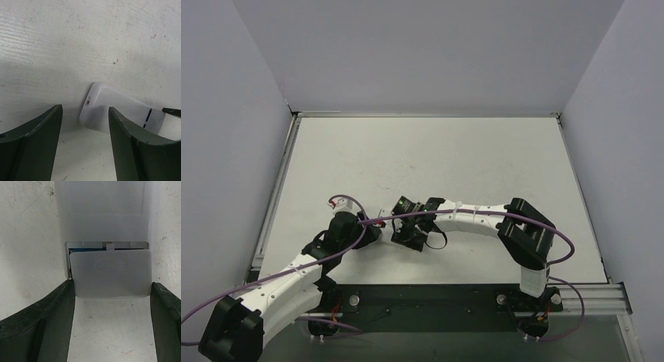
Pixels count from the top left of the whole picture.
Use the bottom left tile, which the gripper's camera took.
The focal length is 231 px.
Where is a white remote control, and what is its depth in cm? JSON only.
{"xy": [106, 195], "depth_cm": 11.8}
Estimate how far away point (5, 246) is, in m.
0.149
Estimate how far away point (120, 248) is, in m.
0.134
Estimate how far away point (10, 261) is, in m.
0.154
